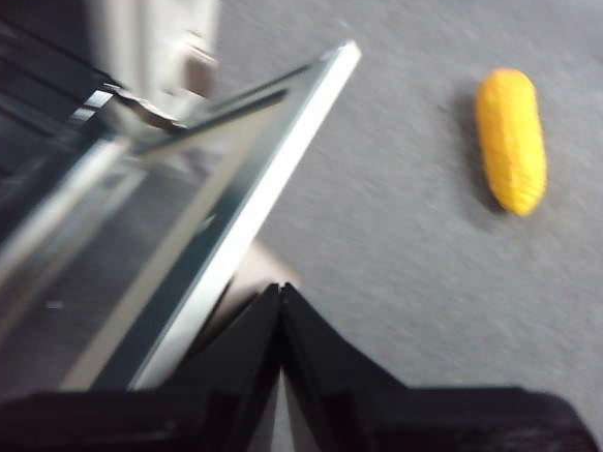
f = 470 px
Q: Determine the left-right offset of the yellow corn cob from the fingertips.
A) right by 0.175m
B) left by 0.175m
A: A) right by 0.175m
Q: Would a 0.1m advance of the TCP along its approach vector fall short of the yellow corn cob?
A) Yes
B) No
A: A) Yes
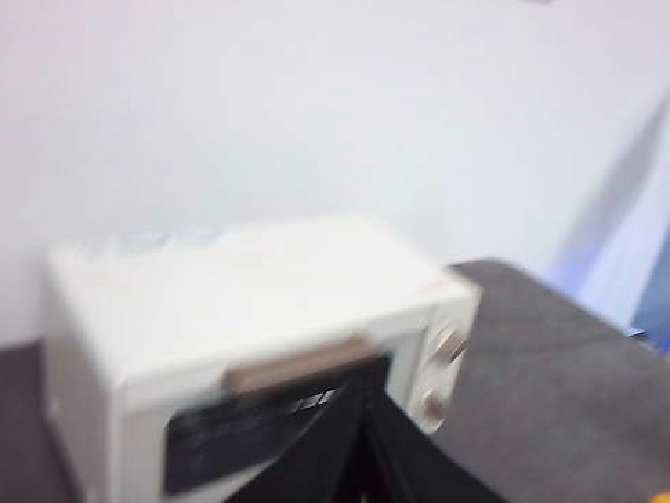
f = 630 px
Q: Determine the left-right offset of the oven located at x=242, y=344 from the fingertips.
A) left by 0.092m
B) right by 0.092m
A: A) left by 0.092m
Q: Would a 0.6m advance of the TCP along its approach vector fall short of the oven located at x=242, y=344?
A) Yes
B) No
A: B) No
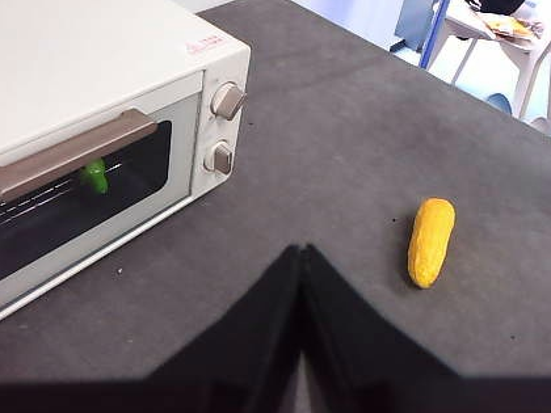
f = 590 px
Q: Determine the left-right offset of the oven from the fingertips.
A) right by 0.189m
B) left by 0.189m
A: B) left by 0.189m
Q: Would a 0.17m advance of the TCP along its approach vector fall short of the oven?
A) No
B) Yes
A: B) Yes
